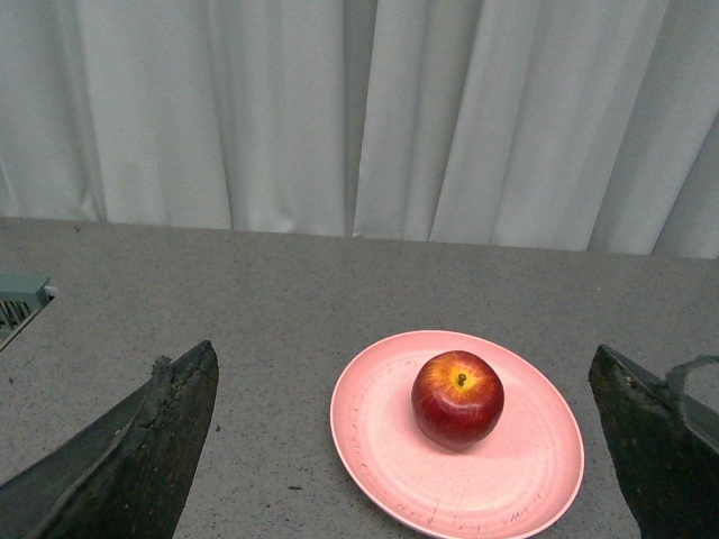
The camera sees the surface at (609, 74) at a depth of 23 in.
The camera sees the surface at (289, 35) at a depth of 23 in.
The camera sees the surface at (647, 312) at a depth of 24 in.
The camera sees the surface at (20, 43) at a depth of 23 in.
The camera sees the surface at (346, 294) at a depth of 24 in.
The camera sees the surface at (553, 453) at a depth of 16 in.
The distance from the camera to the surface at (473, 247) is 29 in.
